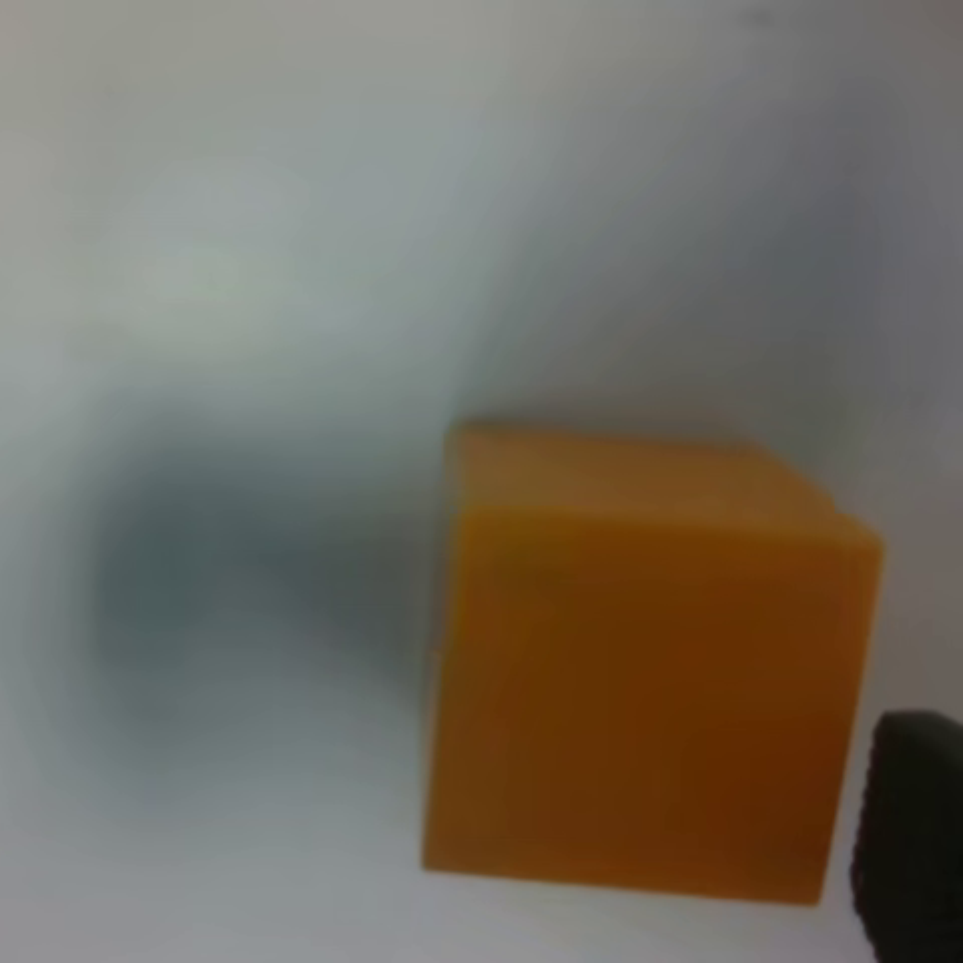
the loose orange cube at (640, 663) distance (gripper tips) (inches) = 1.2
